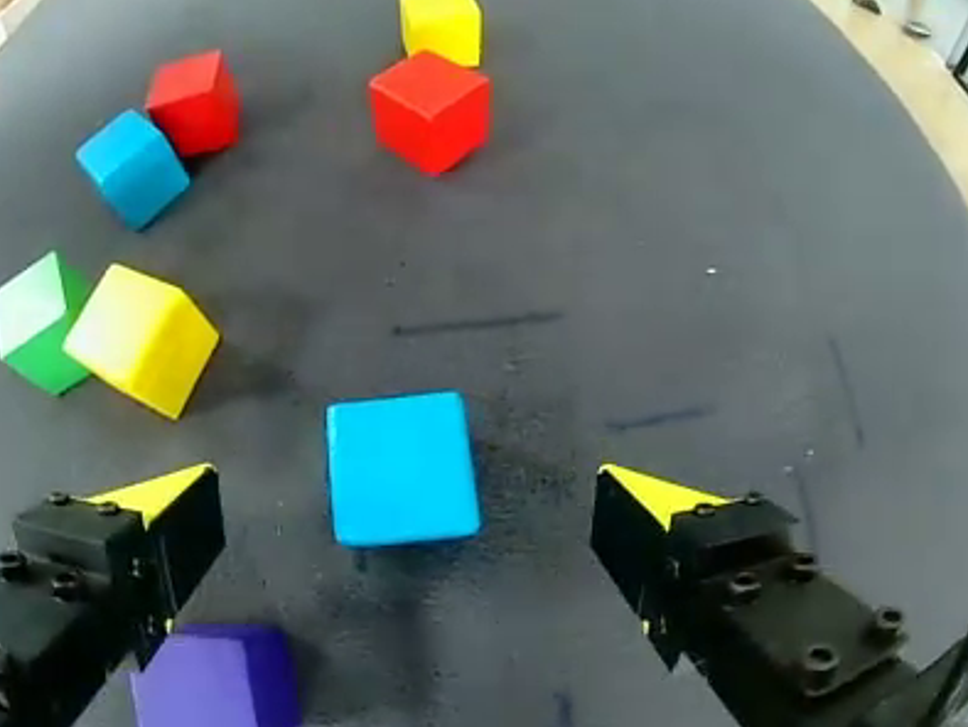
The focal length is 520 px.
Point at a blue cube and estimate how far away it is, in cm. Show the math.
Location: (399, 465)
Edges: (328, 478), (472, 462)
Span in the image = √((472 - 328)² + (478 - 462)²) = 145 px
Physical span ≈ 3.1 cm
Distance = focal length · physical span / span in the image = 520 · 3.1 / 145 = 11.1 cm
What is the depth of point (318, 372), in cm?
14.8
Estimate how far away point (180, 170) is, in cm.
18.1
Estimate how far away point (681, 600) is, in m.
0.06
